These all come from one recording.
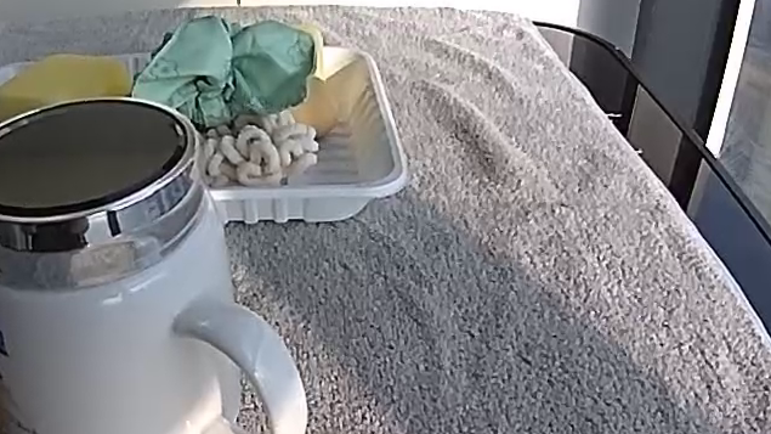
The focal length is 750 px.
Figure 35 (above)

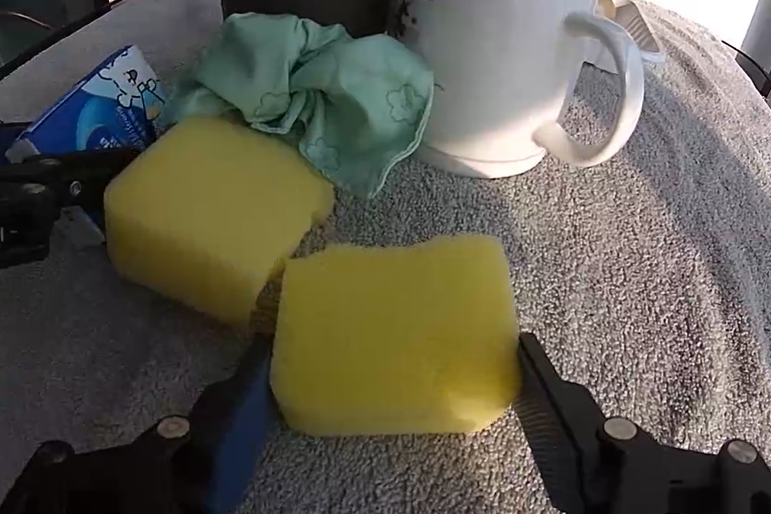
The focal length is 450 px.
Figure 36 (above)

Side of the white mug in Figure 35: left.
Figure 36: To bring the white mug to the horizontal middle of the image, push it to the left.
